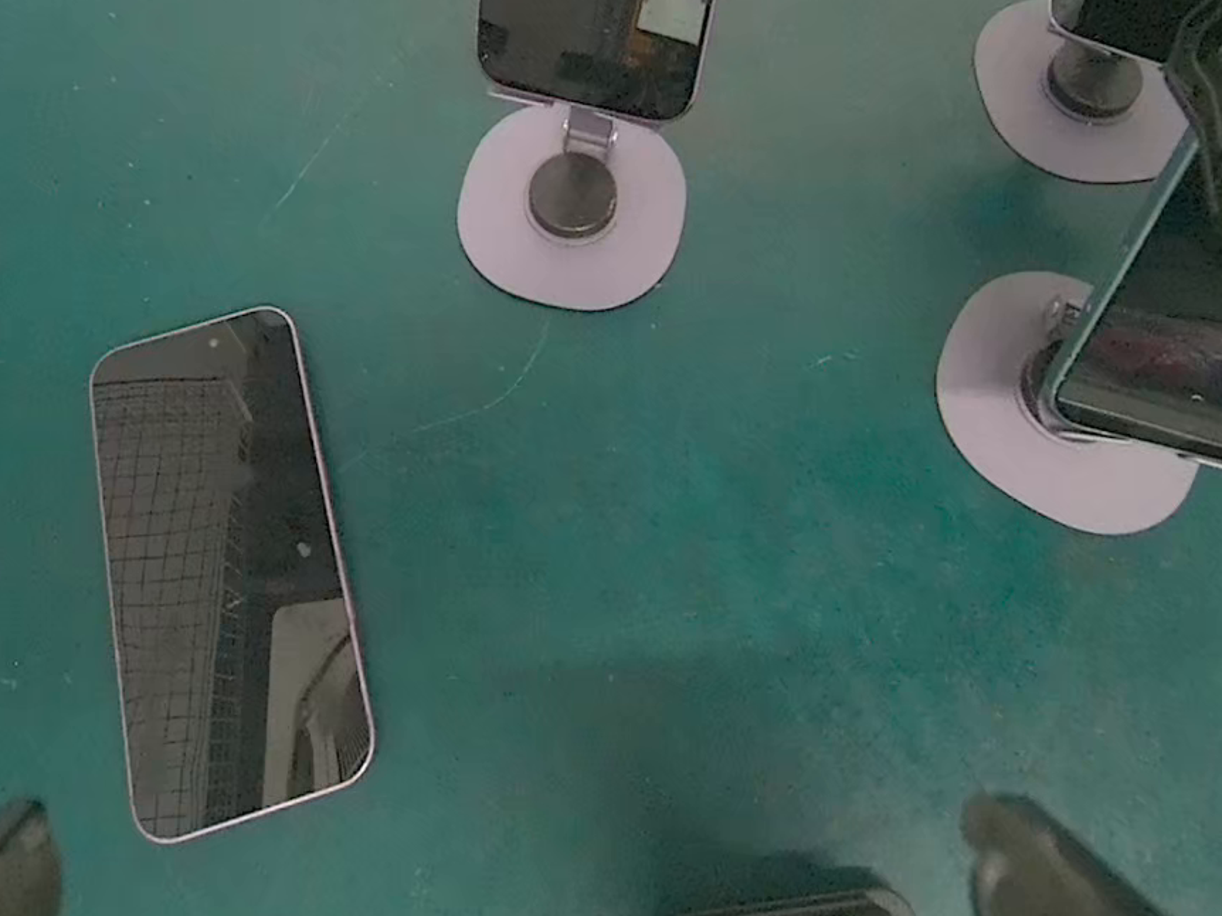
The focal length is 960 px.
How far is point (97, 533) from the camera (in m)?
0.31
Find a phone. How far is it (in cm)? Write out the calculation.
Position in the image: (247, 726)
Opposite edges: (182, 329), (259, 812)
Apparent span = √((259 − 182)² + (812 − 329)²) = 489 px
Real span ≈ 14.8 cm
Depth = focal length × real span / apparent span = 960 × 14.8 / 489 = 29.1 cm
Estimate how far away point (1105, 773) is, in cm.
26.8
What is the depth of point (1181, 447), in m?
0.25
